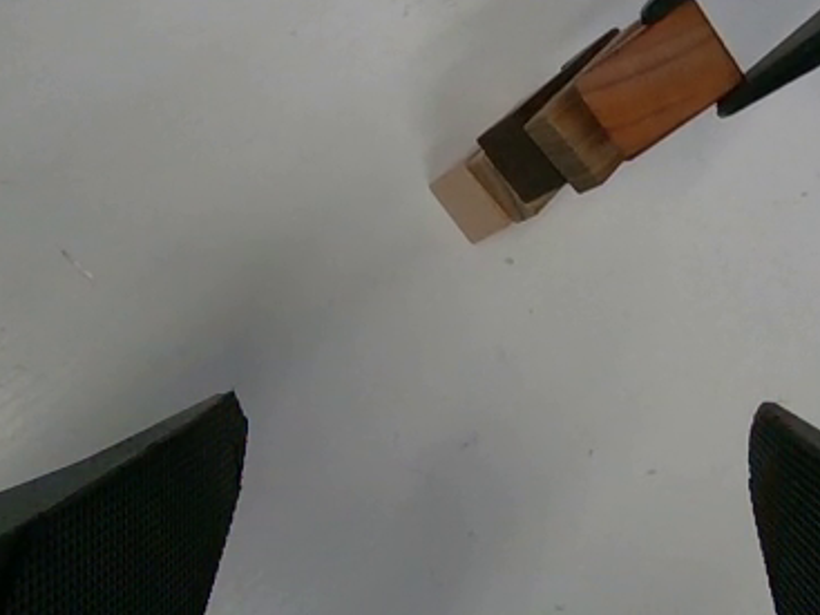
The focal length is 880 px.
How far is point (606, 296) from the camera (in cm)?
38.5
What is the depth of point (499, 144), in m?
0.305
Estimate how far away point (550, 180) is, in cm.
30.3
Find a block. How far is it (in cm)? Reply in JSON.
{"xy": [671, 70], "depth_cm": 25.5}
